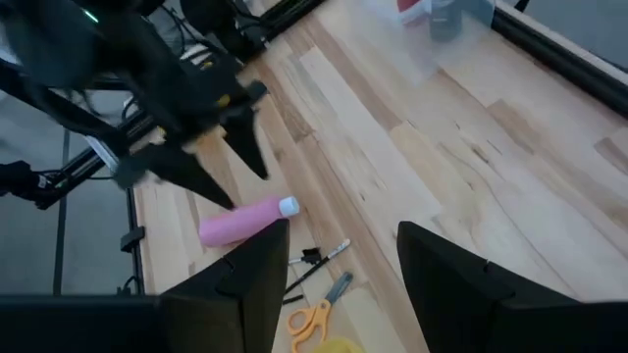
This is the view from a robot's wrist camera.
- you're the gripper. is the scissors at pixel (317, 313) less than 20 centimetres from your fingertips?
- No.
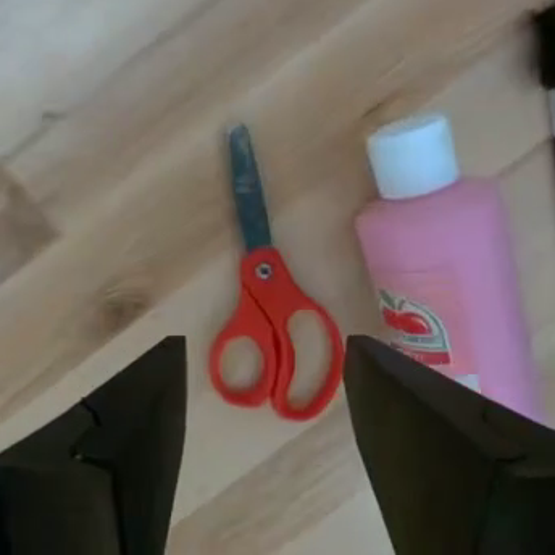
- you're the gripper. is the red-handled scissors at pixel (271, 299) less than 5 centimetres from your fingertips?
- No.
